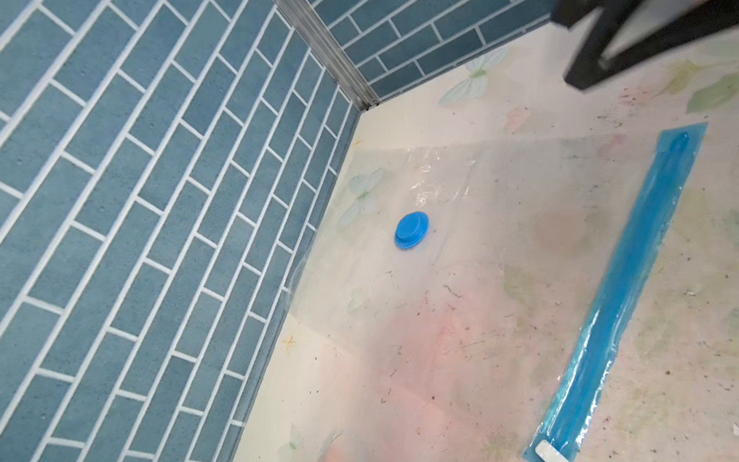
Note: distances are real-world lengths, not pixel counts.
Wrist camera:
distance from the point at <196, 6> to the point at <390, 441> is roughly 61.0 cm
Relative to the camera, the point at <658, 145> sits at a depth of 33.4 cm.
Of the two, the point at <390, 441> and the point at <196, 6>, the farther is the point at <196, 6>.
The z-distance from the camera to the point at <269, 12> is 66.4 cm.
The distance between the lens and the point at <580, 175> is 36.7 cm.
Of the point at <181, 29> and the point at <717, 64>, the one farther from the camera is the point at <181, 29>.
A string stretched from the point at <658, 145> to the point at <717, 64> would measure 8.5 cm.
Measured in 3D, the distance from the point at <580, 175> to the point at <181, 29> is 54.9 cm.
